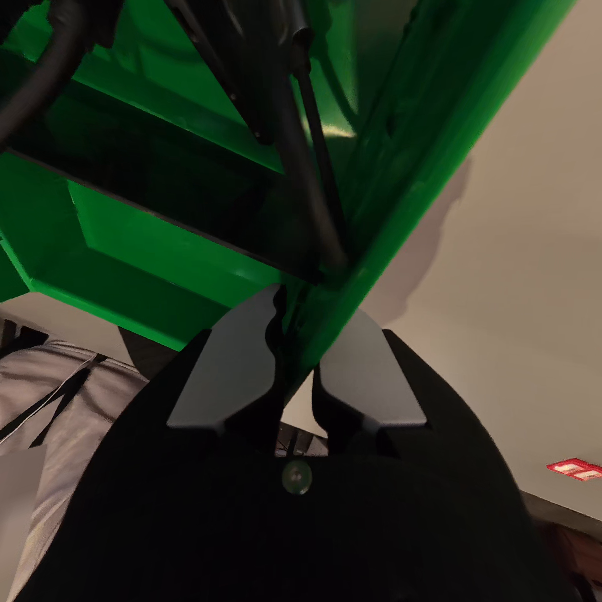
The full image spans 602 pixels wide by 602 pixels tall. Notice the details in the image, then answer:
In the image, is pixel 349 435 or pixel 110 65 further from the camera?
pixel 110 65

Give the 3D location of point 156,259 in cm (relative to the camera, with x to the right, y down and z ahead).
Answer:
(-11.8, -3.4, 20.6)

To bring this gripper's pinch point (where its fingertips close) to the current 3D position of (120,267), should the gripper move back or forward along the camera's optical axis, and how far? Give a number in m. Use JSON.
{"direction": "forward", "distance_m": 0.070}

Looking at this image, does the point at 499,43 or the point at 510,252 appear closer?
the point at 499,43

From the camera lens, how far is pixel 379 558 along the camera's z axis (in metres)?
0.04

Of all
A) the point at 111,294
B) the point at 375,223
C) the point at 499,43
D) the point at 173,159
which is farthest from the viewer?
the point at 111,294

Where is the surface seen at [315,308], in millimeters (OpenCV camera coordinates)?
(5, 3, 90)

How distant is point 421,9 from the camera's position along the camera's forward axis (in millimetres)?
80

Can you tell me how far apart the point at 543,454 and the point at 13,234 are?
0.48 meters

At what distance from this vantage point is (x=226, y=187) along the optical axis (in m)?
0.11

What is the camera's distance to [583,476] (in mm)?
308

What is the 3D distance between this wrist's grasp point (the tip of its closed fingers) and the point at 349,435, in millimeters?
89

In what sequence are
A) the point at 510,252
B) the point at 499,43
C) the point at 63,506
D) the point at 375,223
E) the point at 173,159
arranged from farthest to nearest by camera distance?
the point at 63,506 → the point at 510,252 → the point at 173,159 → the point at 375,223 → the point at 499,43

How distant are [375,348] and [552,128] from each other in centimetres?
11.7

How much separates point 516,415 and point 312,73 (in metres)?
0.29

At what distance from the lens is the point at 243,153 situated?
0.13 meters

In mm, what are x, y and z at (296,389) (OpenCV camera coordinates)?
(-2, 33, 95)

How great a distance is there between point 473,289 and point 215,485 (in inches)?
6.71

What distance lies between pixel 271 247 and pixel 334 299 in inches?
1.55

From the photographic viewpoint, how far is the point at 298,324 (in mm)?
108

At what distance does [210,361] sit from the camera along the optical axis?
0.268 feet

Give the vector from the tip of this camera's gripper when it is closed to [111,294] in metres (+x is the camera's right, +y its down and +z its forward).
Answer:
(-0.151, 0.002, 0.057)

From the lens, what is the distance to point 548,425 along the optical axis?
8.72 inches

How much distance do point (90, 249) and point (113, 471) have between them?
22.4cm

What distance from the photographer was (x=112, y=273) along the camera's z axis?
210mm

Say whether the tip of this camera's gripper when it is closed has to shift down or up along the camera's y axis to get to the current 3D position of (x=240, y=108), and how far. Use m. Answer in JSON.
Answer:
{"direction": "up", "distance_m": 0.053}

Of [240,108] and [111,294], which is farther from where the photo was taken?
[111,294]
